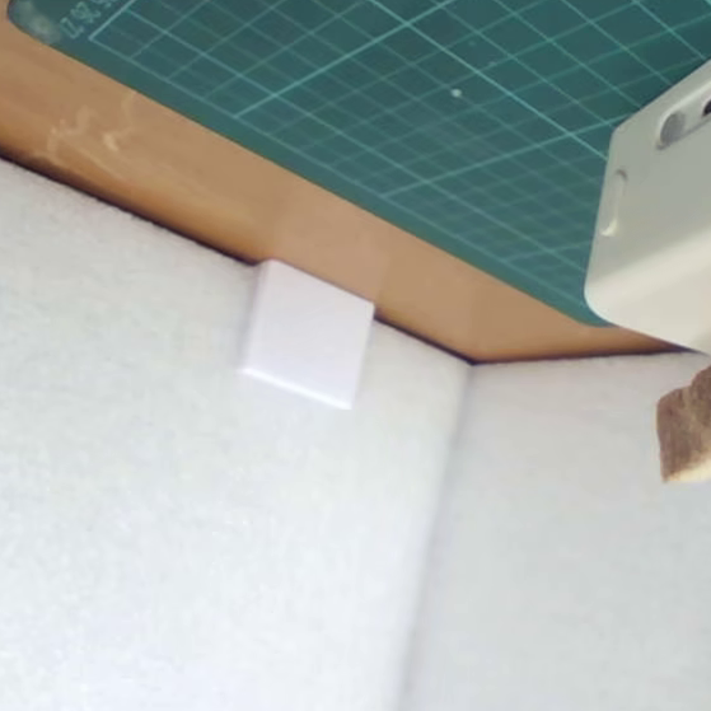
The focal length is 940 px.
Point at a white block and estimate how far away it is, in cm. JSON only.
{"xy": [309, 317], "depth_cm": 54.5}
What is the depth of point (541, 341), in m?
0.574
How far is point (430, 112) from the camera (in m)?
0.334
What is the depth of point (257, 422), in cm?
53.4
